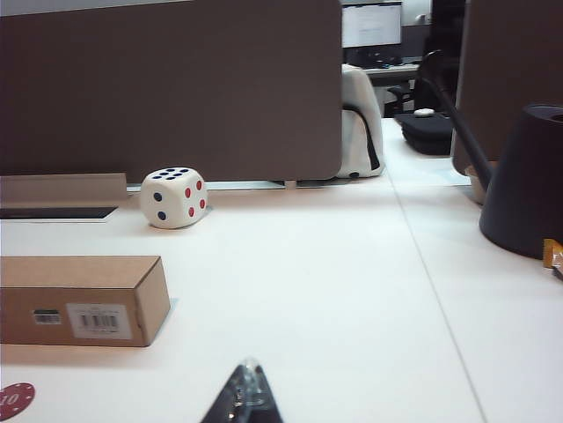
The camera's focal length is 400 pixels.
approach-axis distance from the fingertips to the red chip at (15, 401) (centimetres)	13.5
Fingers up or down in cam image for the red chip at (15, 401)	down
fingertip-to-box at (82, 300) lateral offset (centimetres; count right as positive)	-18.8
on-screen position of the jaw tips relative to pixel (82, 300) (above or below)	below
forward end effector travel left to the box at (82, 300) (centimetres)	21.3
